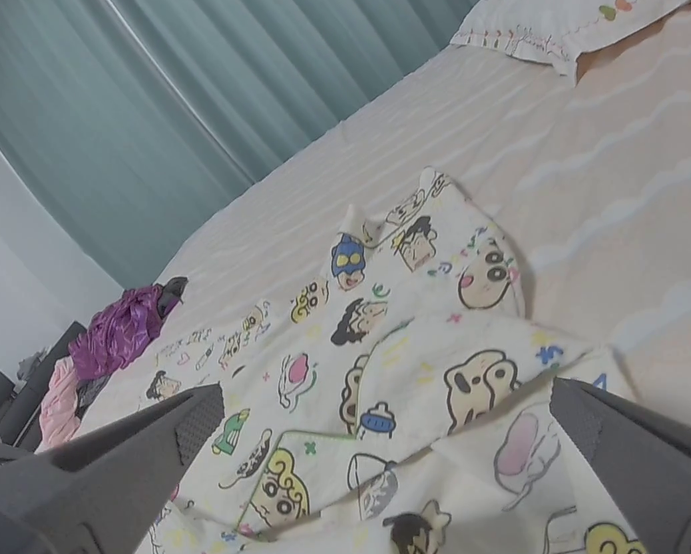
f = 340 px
how about pixel (409,451), is it farther than 9 centimetres from the camera
1) No
2) Yes
Answer: 2)
How far into the scene is pixel (446,425), counting from the camera?
1) 8 centimetres
2) 53 centimetres
3) 29 centimetres
4) 15 centimetres
Answer: 4)
What distance separates pixel (544,239) from the camera?
1) 33 centimetres
2) 20 centimetres
Answer: 2)
Out of pixel (396,252) and pixel (556,501), which is closer in?
1) pixel (556,501)
2) pixel (396,252)
Answer: 1)
If you stretched a string from pixel (544,239) straight to pixel (446,425), how long would it be?
1) 8 centimetres
2) 13 centimetres
3) 35 centimetres
4) 21 centimetres
Answer: 2)
Estimate the distance between the camera and pixel (680,148).
1) 15 centimetres
2) 25 centimetres
3) 39 centimetres
4) 63 centimetres
Answer: 1)
